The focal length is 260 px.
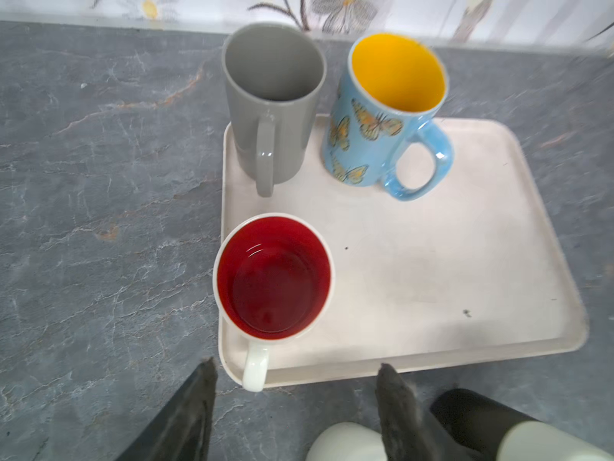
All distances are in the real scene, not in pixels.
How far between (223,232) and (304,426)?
0.587 ft

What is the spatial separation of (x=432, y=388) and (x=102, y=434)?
288 mm

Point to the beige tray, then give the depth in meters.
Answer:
[438,279], 0.285 meters

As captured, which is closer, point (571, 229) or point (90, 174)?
point (90, 174)

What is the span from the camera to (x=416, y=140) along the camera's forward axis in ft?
0.715

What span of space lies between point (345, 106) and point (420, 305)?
0.198 metres

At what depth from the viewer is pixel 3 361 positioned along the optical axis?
0.663ft

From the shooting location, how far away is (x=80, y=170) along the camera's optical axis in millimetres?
260

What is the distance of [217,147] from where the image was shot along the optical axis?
0.964 feet

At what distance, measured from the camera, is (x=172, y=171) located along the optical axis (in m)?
0.276

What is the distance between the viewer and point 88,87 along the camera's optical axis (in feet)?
0.958

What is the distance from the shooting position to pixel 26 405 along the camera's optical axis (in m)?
0.196

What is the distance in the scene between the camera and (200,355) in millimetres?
227

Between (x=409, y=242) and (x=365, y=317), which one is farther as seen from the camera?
(x=409, y=242)

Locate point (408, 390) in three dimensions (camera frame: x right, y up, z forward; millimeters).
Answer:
(31, -46, 81)

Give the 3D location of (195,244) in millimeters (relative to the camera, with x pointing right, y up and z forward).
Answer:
(-113, -13, 256)

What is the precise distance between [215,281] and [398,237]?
207mm

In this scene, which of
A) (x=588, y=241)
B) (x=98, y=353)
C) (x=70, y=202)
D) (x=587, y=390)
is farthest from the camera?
(x=588, y=241)
